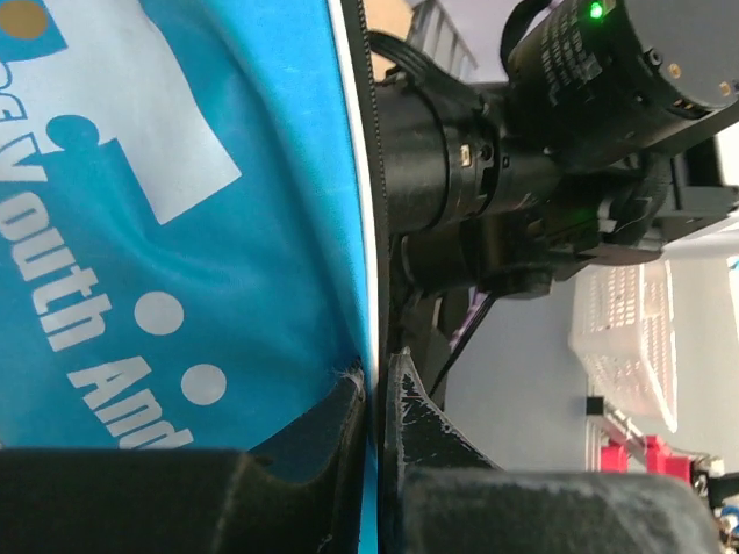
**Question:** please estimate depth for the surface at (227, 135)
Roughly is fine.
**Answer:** ~15 cm

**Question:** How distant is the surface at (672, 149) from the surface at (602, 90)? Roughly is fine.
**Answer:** ~6 cm

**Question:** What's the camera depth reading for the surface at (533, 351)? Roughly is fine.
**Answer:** ~61 cm

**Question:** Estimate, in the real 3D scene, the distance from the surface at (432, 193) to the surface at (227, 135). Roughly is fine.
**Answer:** ~8 cm

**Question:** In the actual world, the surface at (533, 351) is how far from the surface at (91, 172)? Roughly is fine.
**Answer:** ~55 cm

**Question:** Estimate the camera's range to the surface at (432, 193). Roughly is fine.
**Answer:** ~19 cm

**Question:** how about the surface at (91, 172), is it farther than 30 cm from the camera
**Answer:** No

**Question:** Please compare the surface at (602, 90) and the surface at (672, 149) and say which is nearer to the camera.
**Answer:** The surface at (602, 90)

